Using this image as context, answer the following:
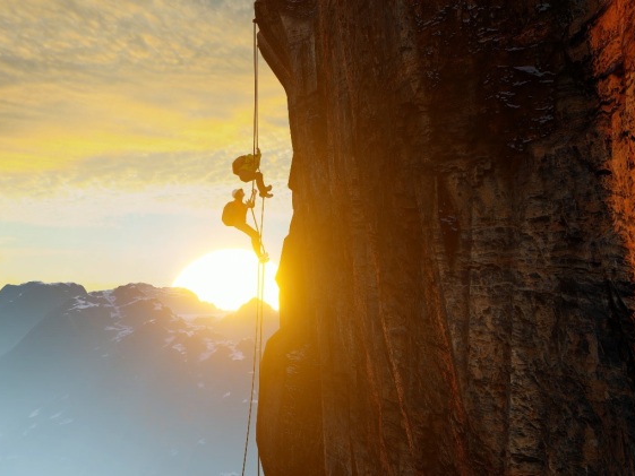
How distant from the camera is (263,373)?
18.4m

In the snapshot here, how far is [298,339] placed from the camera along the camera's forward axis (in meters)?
16.8

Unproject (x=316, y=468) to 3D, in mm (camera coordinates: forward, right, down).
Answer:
(14737, -6, 8804)

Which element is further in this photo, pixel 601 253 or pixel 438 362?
pixel 438 362

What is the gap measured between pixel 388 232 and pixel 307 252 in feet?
24.5

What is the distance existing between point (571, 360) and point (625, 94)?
3.45m

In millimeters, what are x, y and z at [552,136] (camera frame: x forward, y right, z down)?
(5539, 3509, -1515)

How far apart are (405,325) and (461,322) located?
59.4 inches

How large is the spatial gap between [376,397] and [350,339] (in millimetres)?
1576

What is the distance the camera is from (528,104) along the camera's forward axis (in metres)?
5.84

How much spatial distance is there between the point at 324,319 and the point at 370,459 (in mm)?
3848

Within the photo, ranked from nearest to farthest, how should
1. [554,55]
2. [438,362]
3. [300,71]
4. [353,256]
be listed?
[554,55]
[438,362]
[353,256]
[300,71]

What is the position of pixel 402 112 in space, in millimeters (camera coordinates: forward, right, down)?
(7341, 1649, -2418)

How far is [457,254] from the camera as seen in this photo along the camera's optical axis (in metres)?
6.60

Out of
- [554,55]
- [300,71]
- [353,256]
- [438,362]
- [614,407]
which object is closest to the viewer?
[614,407]

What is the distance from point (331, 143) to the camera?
10.1m

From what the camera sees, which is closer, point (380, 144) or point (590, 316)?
point (590, 316)

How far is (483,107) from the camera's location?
6317 mm

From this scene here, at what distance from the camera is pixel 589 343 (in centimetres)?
489

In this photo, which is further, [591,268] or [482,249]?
[482,249]

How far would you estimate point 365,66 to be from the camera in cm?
810

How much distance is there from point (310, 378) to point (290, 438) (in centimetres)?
249

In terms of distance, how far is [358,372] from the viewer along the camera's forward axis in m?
9.64
